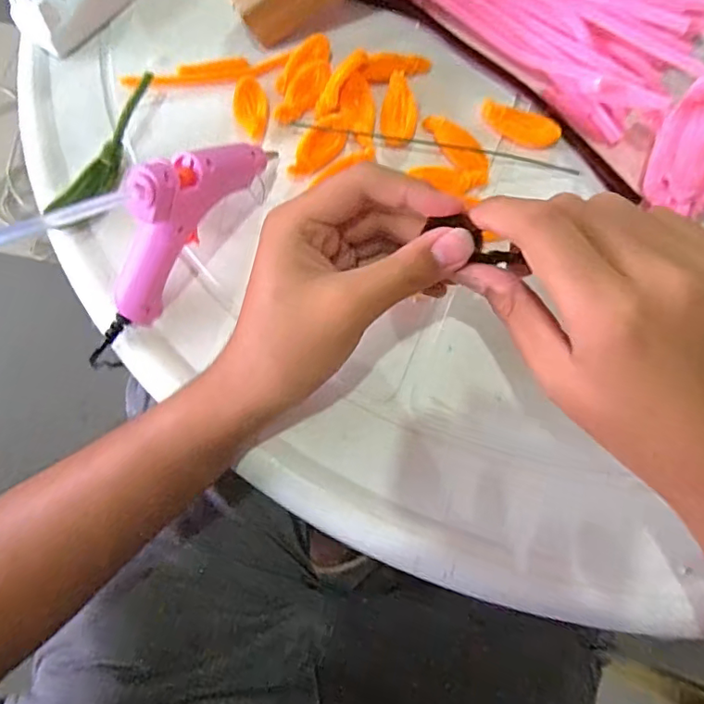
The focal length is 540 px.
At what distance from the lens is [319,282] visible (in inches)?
9.48

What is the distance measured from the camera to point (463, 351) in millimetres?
338

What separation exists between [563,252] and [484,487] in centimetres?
15.5

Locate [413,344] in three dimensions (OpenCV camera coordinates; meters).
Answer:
(0.035, -0.008, 0.338)

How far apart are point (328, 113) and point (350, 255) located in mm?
141

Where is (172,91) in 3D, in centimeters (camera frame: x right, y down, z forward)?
(-13.2, -19.2, 36.3)

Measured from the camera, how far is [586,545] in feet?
1.041

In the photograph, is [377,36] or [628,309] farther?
[377,36]

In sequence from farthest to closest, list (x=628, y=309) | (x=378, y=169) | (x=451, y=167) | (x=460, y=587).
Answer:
(x=451, y=167)
(x=460, y=587)
(x=378, y=169)
(x=628, y=309)

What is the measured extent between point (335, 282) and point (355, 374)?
102 mm

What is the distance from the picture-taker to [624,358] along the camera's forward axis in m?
0.209

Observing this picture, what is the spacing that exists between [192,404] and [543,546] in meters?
0.198

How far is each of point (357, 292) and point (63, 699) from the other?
1.201 ft

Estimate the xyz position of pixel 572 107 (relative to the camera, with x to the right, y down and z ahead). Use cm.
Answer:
(15.1, -17.1, 37.2)

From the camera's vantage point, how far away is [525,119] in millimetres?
361

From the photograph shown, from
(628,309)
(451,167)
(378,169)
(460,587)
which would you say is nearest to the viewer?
(628,309)

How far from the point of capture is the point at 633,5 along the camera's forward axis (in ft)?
1.139

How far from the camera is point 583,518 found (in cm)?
32.1

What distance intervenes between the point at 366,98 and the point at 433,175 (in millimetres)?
75

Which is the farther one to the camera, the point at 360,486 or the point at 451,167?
the point at 451,167

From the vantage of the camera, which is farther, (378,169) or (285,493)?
(285,493)

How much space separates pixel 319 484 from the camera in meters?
0.322

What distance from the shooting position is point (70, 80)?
0.364m
